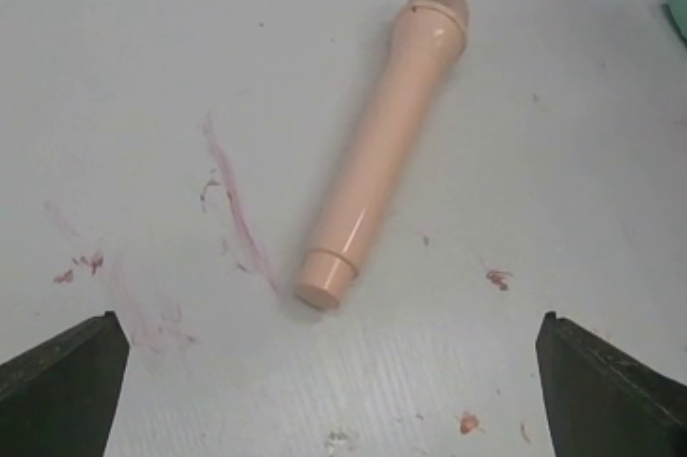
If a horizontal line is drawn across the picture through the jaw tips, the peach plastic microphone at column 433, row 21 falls above it.
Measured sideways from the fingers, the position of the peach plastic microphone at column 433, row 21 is 5.2 centimetres to the right.
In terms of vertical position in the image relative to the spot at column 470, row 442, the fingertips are further up.
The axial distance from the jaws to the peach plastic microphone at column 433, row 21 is 31.6 centimetres.
